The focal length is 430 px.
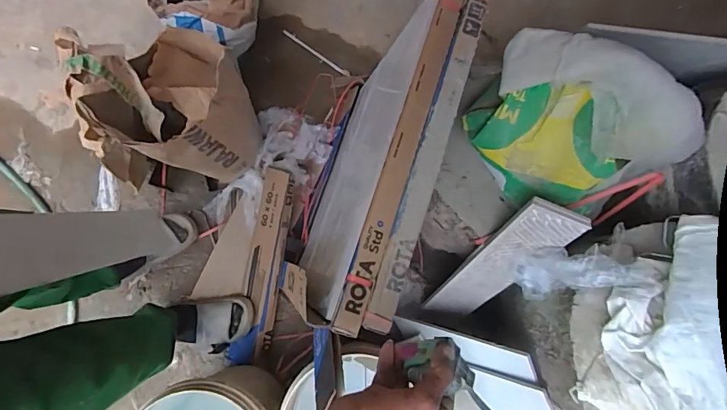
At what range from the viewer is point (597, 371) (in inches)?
26.01

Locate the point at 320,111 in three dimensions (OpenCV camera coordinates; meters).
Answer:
(-0.129, -0.275, 1.267)

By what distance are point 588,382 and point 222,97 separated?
2.973 feet

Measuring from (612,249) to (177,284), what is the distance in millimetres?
1069

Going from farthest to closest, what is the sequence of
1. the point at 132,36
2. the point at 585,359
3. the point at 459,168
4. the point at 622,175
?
the point at 132,36, the point at 459,168, the point at 622,175, the point at 585,359

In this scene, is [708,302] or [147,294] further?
[147,294]

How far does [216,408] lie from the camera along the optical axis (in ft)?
2.849

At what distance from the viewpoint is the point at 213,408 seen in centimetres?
86.6

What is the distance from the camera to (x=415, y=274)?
46.91 inches

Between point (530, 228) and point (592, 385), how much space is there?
0.254 metres

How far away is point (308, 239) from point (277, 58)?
599mm

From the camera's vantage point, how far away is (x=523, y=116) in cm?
73.8

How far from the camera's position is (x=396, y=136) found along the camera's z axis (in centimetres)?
67.6

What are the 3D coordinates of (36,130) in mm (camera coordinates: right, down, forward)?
(-999, -226, 1288)

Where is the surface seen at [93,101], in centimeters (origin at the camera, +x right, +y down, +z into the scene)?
(-57.4, -22.0, 89.9)

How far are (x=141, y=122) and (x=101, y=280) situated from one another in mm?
387

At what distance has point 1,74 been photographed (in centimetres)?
131.7

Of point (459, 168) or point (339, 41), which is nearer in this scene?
point (459, 168)

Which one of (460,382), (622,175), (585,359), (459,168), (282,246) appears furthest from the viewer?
(282,246)

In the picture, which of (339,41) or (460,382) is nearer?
(460,382)

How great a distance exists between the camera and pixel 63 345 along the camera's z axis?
702 mm

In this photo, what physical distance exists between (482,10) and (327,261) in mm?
625

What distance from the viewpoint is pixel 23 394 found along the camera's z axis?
0.571 metres
